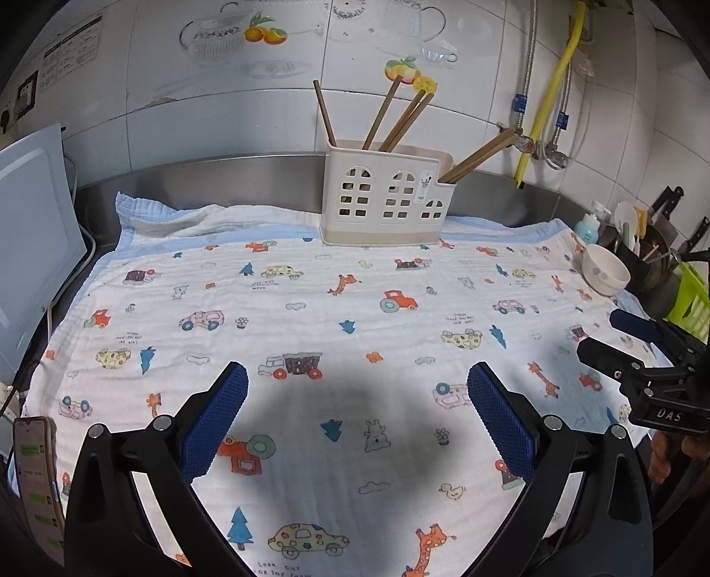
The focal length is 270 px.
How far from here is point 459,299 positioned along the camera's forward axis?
32.7 centimetres

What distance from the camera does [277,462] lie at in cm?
15.8

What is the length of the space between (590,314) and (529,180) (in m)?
0.368

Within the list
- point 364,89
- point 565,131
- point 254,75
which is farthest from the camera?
point 565,131

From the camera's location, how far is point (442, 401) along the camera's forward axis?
21.6 centimetres

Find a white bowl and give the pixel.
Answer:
[604, 269]

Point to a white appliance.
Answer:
(30, 249)

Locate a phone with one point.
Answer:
(37, 480)

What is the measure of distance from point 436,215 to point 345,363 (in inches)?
10.91

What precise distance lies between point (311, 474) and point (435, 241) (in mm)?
384

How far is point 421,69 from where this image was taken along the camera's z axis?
34.5 centimetres

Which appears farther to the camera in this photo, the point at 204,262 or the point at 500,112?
the point at 500,112

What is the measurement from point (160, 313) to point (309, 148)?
330 millimetres

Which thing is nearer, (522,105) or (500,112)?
(522,105)

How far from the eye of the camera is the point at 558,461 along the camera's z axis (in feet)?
0.150

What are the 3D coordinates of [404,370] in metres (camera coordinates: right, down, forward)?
(0.042, 0.076, 0.238)

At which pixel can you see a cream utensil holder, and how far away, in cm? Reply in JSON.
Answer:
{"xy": [385, 200], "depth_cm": 35.9}

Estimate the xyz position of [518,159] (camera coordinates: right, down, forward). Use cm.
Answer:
(36.7, -29.1, 49.7)

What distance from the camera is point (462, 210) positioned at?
52.3cm

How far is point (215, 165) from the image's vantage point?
0.351 meters

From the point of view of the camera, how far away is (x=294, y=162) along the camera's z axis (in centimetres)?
38.3

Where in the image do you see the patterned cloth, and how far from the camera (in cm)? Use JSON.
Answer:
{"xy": [355, 319], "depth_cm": 28.2}
